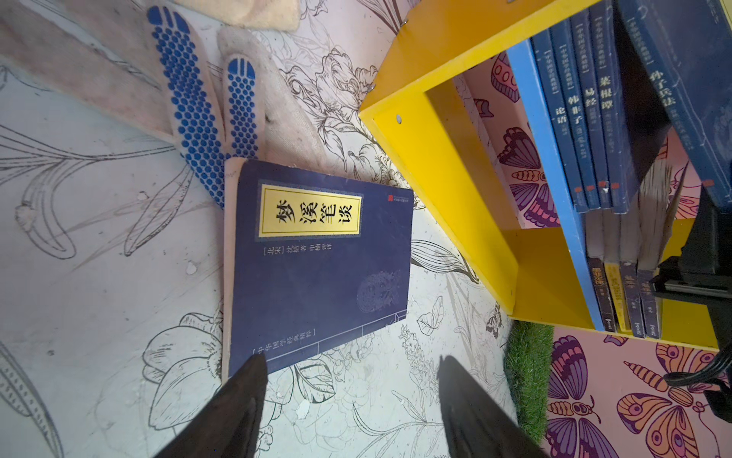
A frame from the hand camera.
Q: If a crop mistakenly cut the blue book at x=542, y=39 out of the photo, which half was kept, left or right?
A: left
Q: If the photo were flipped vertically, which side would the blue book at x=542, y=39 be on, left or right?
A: right
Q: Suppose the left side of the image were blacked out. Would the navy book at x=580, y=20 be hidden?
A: no
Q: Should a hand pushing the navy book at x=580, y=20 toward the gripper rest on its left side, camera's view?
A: no
